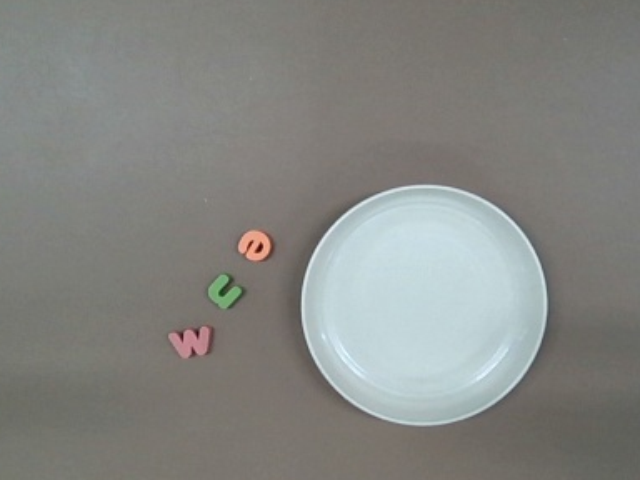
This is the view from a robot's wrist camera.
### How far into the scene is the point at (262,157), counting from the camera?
~54.0 cm

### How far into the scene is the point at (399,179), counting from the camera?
~53.2 cm

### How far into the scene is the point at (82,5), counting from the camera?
~54.2 cm

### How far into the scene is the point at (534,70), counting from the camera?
~51.4 cm

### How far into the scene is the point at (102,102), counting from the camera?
~54.8 cm

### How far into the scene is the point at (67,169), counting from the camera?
~55.6 cm

